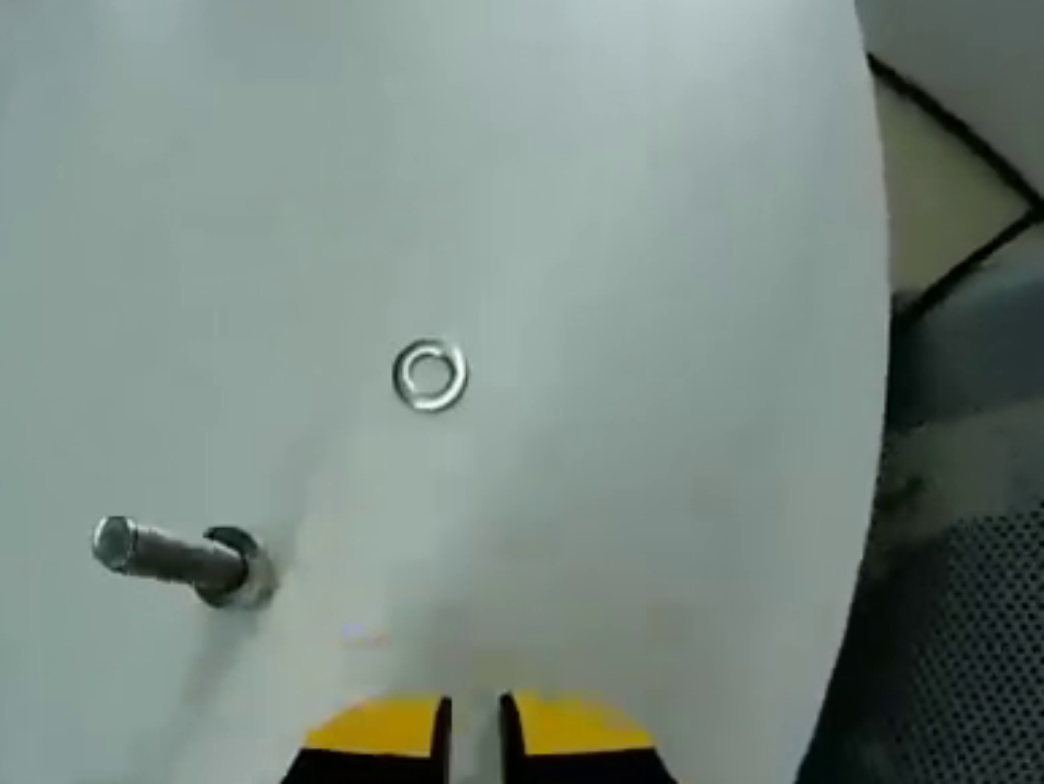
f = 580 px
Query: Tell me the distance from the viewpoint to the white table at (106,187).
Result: 0.170 m.
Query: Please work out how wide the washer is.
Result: 0.020 m.
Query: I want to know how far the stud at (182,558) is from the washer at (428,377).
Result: 0.081 m.
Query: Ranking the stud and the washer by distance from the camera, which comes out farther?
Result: The washer.
